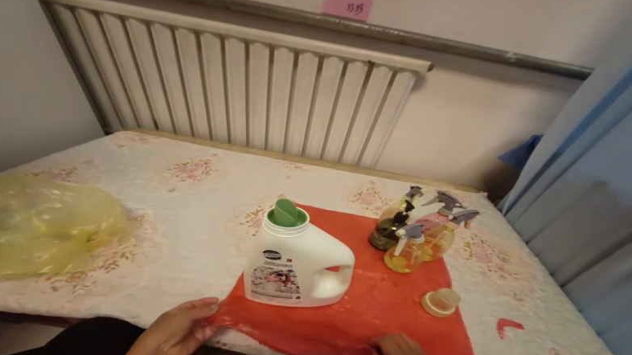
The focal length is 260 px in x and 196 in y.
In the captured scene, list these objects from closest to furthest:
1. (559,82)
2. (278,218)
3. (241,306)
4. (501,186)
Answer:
(278,218), (241,306), (559,82), (501,186)

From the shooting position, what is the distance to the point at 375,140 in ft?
3.723

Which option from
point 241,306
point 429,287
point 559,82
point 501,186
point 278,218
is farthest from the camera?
point 501,186

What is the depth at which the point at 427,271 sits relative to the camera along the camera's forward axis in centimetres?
58.9

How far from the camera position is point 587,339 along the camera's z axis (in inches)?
17.87

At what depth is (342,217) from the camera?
0.755 m

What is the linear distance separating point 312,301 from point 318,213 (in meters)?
0.372

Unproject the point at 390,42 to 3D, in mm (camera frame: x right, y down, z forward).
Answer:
(224, -520, 879)

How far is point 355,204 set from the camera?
83.8 centimetres

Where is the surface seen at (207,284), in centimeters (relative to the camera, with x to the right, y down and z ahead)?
(-21.2, 27.6, 46.5)

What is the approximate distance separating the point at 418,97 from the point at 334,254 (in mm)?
887

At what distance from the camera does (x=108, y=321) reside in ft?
1.251

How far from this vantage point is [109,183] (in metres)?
0.767

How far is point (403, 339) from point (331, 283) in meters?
0.160

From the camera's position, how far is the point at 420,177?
3.881 feet

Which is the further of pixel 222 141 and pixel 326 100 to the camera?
pixel 222 141

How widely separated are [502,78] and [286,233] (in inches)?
39.30

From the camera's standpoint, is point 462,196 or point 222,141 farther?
point 222,141

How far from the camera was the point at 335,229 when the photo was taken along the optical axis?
69.4 centimetres

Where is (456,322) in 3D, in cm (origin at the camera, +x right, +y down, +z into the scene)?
(28.2, 38.4, 44.9)

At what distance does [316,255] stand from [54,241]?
0.557 meters

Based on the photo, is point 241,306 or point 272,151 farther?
point 272,151

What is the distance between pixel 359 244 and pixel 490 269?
35.9 centimetres
